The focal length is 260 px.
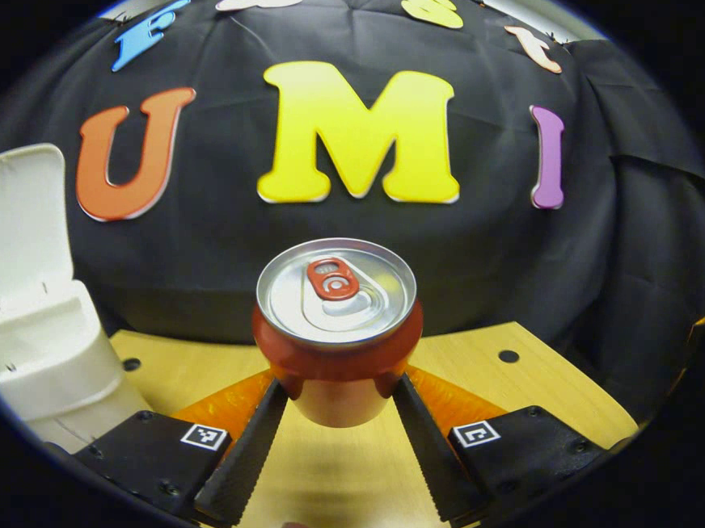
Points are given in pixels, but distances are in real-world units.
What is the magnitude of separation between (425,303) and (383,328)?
1.476 ft

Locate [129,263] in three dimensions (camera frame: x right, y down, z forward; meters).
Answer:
(-0.428, 0.000, 0.361)

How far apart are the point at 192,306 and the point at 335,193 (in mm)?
355

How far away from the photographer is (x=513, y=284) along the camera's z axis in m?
0.547

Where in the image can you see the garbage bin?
(44, 353)

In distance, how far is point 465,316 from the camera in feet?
1.812

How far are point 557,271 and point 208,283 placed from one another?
86.2 centimetres

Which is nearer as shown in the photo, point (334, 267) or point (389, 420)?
point (334, 267)

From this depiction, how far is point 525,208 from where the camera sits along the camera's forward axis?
0.470 m

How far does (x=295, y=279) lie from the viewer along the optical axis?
0.101 meters

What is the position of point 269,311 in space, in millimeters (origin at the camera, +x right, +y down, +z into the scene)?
(-30, 20, 90)

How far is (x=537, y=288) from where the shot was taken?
57.5 cm

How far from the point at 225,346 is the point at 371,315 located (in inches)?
20.93

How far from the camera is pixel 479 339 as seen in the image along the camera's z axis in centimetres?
54.7

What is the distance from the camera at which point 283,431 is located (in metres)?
0.307

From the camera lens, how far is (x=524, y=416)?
0.211 feet

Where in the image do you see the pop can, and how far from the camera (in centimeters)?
[337, 328], 8.5 centimeters

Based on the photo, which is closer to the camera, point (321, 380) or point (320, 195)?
point (321, 380)
